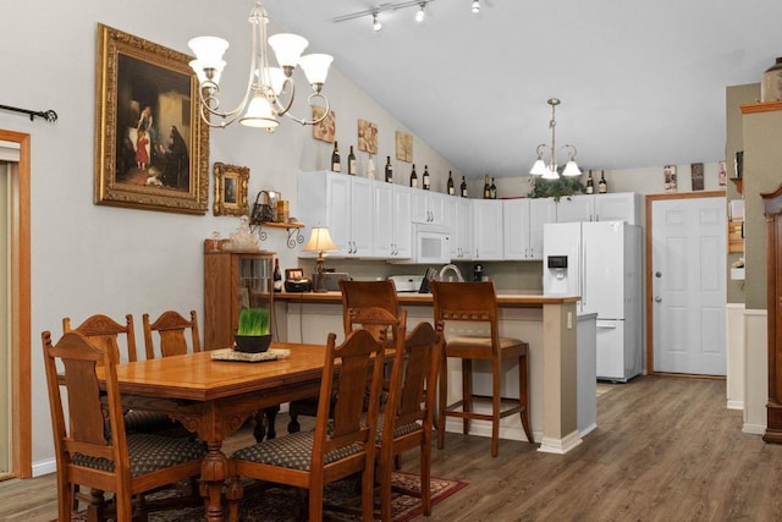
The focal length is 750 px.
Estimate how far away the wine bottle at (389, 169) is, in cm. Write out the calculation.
Edge pixels: (389, 155), (389, 183)
Real size ≈ 27.2 cm
Apparent size = 183 − 155 = 28 px
Depth = focal length × real size / apparent size = 750 × 27.2 / 28 = 728.6 cm
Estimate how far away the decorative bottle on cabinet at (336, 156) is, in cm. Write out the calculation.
Edge pixels: (335, 141), (335, 172)
Real size ≈ 27.9 cm
Apparent size = 172 − 141 = 31 px
Depth = focal length × real size / apparent size = 750 × 27.9 / 31 = 675.0 cm
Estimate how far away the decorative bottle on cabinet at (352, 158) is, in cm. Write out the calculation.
Edge pixels: (351, 145), (351, 175)
Real size ≈ 27.6 cm
Apparent size = 175 − 145 = 30 px
Depth = focal length × real size / apparent size = 750 × 27.6 / 30 = 690.0 cm
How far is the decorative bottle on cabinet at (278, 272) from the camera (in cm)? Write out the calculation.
Edge pixels: (277, 257), (277, 292)
Real size ≈ 27.7 cm
Apparent size = 292 − 257 = 35 px
Depth = focal length × real size / apparent size = 750 × 27.7 / 35 = 593.6 cm
